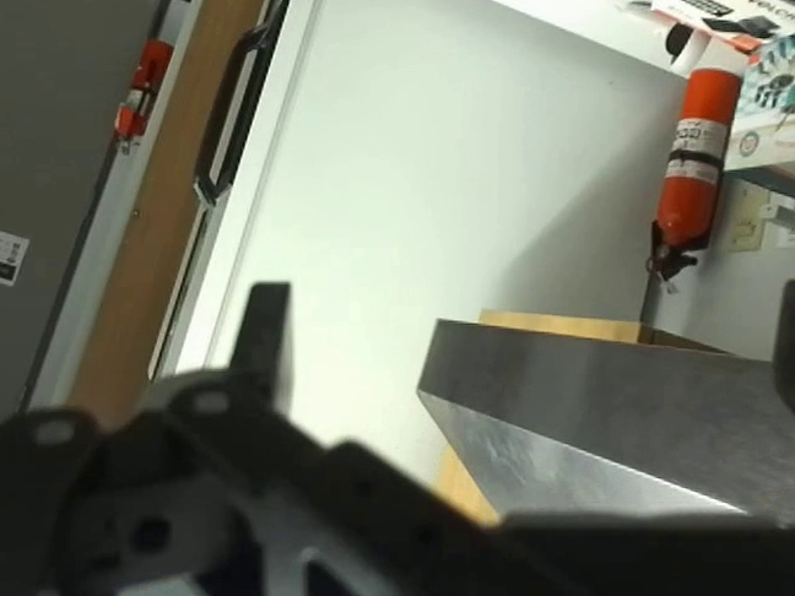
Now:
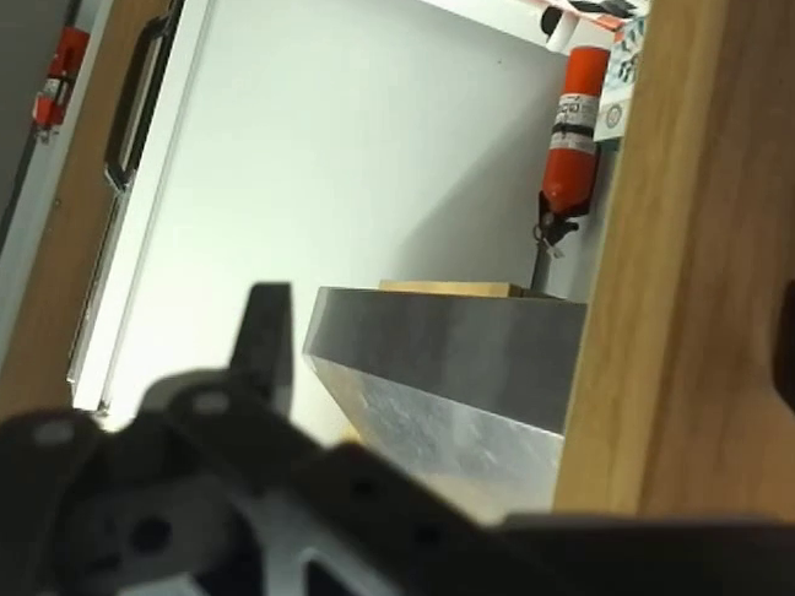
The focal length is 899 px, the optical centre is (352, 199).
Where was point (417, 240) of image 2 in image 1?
[519, 268]
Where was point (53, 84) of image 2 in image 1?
[136, 95]
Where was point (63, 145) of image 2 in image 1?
[143, 155]
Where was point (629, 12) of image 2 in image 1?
[770, 32]
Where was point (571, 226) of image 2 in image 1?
[688, 260]
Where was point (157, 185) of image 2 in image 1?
[252, 202]
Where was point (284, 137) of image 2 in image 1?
[383, 156]
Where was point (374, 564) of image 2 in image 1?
on the gripper
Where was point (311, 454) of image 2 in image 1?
on the gripper
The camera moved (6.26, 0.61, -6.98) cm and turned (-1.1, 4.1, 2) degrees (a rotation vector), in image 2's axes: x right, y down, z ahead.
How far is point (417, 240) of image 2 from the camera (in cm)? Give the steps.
In image 1: (519, 268)
Lens distortion: small
With the camera's turn undone = (519, 268) rotated by (1.1, -4.1, -2) degrees = (455, 245)
Disparity in x = 455 - 417 = 38 px
Pixels from centre = 455 - 352 = 103 px
Depth = (focal length · move right - pixels from centre · move ahead) / disparity = (899 · 6.26 - 103 · (-6.98)) / 38 = (5627.74 - (-718.94)) / 38 = 6346.68 / 38 = 167.0 cm
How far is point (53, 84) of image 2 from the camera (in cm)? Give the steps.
In image 1: (136, 95)
Lens distortion: small
With the camera's turn undone = (136, 95) rotated by (1.1, -4.1, -2) degrees = (62, 84)
Disparity in x = 62 - 53 = 9 px, too small to triangulate
Depth ≈ 422.4 cm
